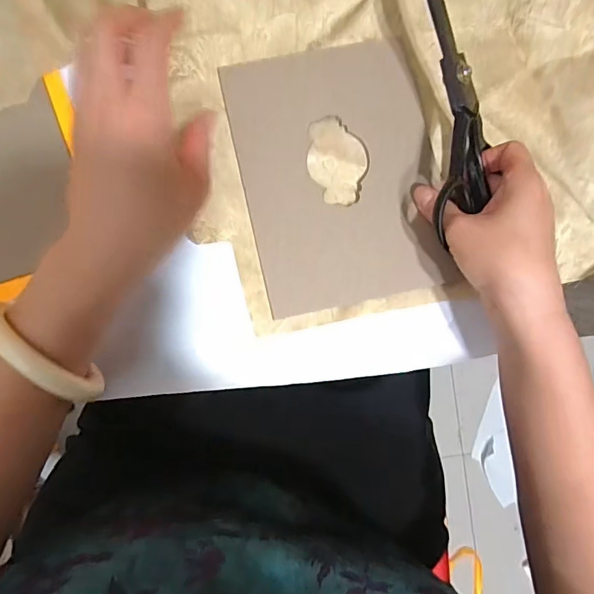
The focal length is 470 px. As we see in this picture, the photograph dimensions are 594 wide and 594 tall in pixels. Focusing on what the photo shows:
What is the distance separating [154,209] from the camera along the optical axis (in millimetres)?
265

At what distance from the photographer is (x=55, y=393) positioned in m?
0.260

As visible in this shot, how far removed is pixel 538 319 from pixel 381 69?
9.05 inches

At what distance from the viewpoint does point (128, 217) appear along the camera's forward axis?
25.9 cm

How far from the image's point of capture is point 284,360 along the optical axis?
34.4 cm

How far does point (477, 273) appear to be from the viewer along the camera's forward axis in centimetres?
30.2

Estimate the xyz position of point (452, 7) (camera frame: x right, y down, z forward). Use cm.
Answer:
(13.0, -24.1, 39.1)

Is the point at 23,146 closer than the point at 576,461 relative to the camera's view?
No

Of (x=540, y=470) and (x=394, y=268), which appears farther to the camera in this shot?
(x=394, y=268)

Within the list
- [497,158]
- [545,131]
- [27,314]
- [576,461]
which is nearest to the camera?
[27,314]

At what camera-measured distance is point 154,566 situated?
0.209 m

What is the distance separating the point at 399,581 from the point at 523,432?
0.133 m

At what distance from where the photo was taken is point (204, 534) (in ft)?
0.776

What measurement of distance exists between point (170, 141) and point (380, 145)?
0.572ft

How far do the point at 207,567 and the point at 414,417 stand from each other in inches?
10.56

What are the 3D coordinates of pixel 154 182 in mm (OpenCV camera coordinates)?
(-80, -64, 262)

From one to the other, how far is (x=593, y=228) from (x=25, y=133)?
0.447m

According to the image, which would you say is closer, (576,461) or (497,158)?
(576,461)

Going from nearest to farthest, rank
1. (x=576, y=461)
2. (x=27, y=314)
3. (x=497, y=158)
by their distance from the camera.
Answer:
(x=27, y=314)
(x=576, y=461)
(x=497, y=158)

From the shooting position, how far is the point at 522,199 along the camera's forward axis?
299 millimetres

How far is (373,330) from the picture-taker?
35.3cm

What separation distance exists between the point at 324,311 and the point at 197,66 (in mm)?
212

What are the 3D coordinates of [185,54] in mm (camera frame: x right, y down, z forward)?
(-84, -182, 353)
